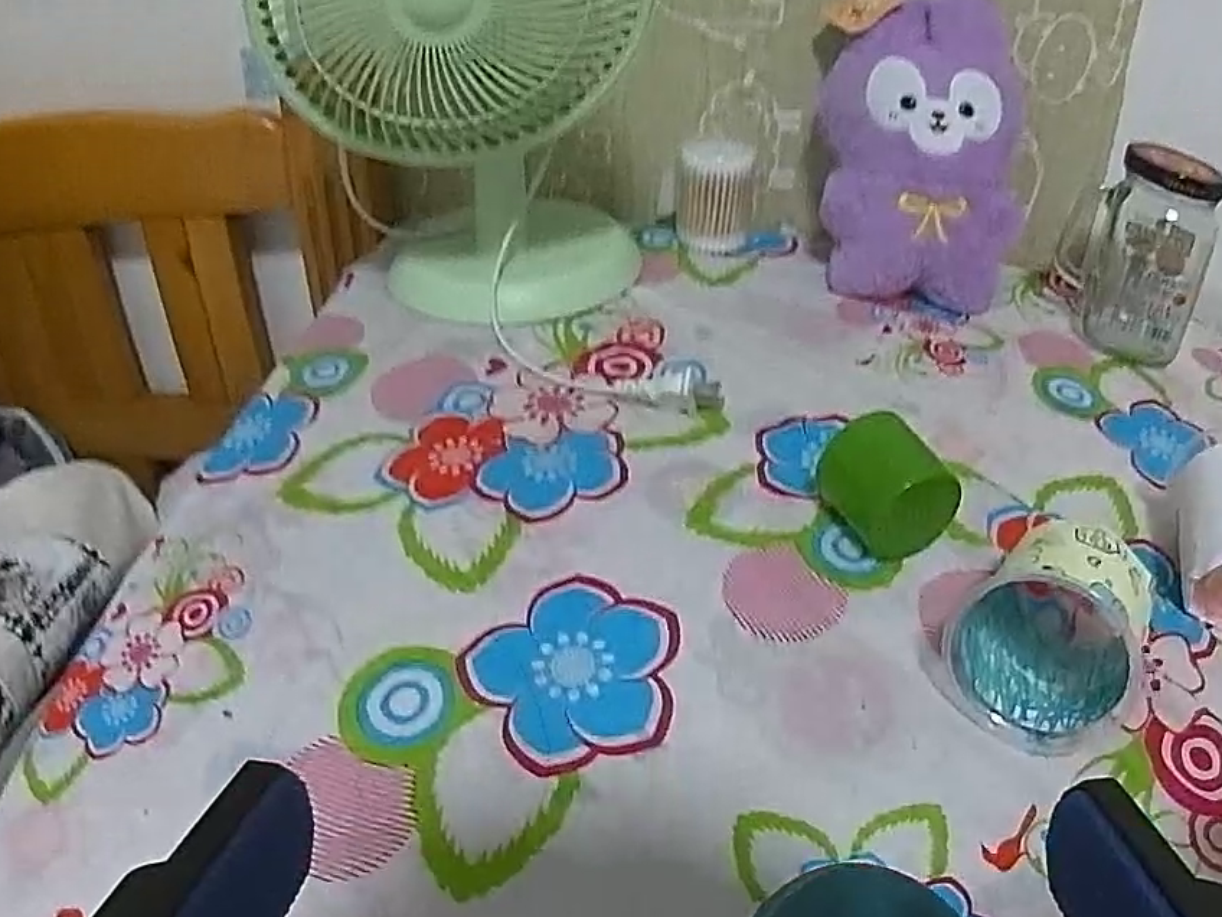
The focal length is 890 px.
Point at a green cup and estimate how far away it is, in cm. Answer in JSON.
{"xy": [886, 485], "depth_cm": 36.3}
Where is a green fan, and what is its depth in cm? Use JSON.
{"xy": [457, 43], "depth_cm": 38.0}
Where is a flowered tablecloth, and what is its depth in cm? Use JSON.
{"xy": [519, 521], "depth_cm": 39.8}
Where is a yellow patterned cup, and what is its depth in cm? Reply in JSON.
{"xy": [1046, 645], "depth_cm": 35.0}
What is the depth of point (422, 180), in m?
0.644
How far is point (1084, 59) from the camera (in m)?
0.537
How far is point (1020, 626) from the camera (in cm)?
35.2
